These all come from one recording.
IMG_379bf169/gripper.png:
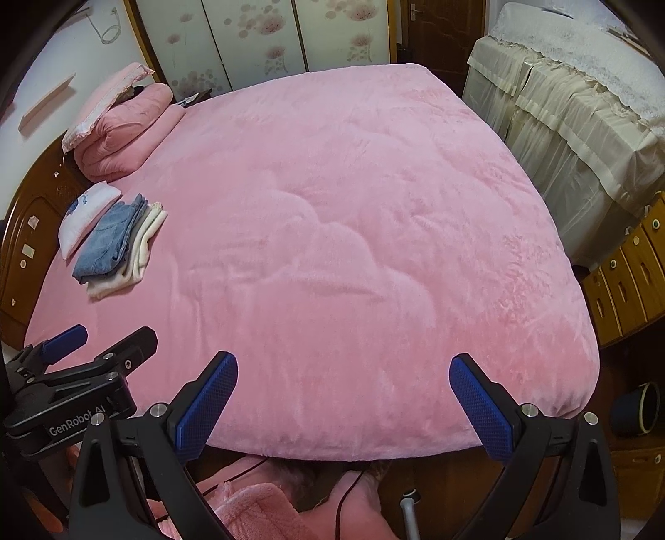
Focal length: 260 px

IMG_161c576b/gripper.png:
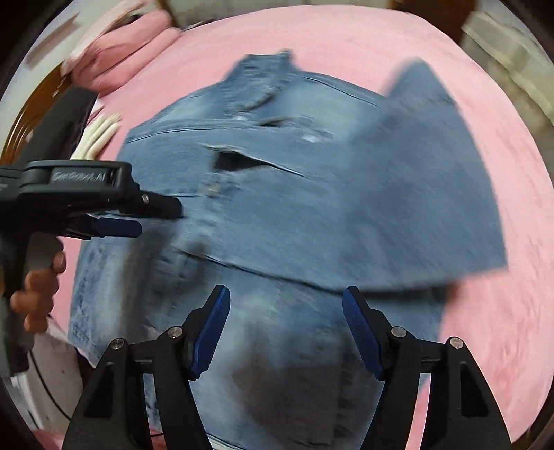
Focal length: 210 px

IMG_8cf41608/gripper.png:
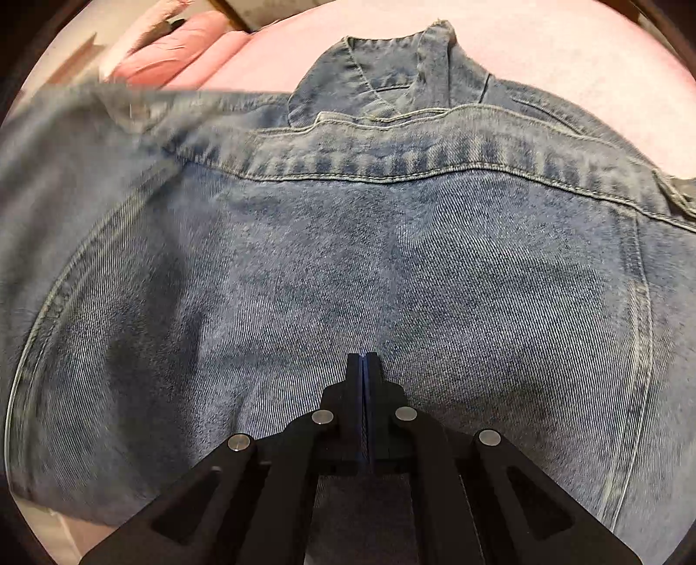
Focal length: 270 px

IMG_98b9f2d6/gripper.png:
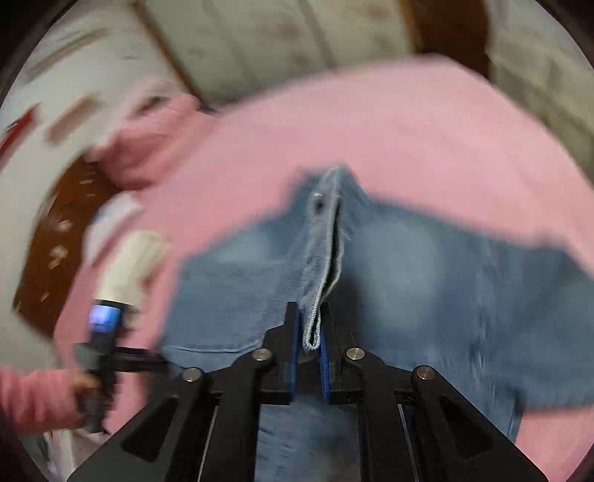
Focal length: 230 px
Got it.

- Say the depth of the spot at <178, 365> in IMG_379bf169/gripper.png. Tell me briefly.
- Somewhere near 390 mm.
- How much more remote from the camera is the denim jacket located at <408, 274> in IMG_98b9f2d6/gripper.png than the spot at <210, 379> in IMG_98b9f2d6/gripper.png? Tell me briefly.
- by 186 mm
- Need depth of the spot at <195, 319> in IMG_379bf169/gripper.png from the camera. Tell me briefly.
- Roughly 429 mm from the viewpoint.
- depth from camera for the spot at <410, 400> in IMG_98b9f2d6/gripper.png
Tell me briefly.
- It's about 62 mm away.
